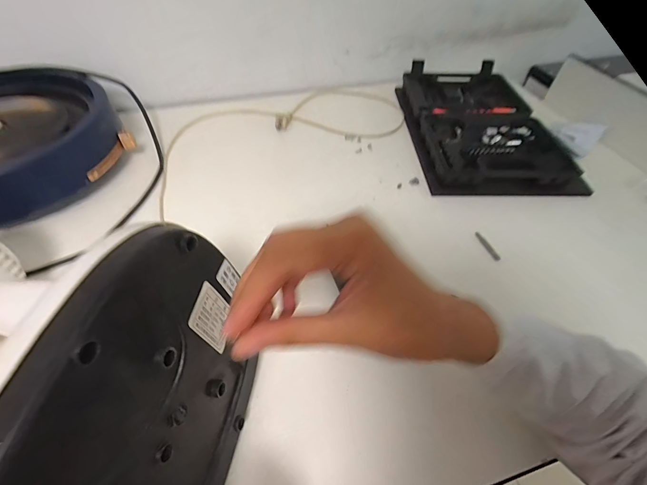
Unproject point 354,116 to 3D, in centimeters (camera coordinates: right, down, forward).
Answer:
(6.2, -25.2, 65.5)

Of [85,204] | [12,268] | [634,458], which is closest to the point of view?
[634,458]

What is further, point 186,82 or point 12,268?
point 186,82

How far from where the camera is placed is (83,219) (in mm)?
454

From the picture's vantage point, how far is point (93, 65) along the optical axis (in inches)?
25.45

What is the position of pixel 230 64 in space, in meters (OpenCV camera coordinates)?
(-0.174, -0.332, 0.613)

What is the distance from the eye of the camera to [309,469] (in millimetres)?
276

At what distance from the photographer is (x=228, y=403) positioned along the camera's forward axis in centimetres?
26.8

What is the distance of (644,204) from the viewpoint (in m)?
0.493

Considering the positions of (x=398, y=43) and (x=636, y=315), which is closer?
(x=636, y=315)

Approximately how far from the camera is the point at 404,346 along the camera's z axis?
6.43 inches

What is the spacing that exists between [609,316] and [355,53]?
692mm

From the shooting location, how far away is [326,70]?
689 mm

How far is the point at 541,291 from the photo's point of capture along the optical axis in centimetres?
60.4

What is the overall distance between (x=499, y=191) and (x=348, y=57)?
0.418 meters

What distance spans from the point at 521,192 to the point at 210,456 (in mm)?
515

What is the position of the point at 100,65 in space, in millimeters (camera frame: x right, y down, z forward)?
(-437, -346, 644)

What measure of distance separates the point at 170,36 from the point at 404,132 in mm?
465

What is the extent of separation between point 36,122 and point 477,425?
67.4 centimetres

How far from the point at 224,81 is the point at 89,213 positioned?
1.136 feet

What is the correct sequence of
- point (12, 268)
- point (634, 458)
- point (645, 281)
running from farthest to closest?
point (645, 281) → point (12, 268) → point (634, 458)

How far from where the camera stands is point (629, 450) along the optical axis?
0.227 m
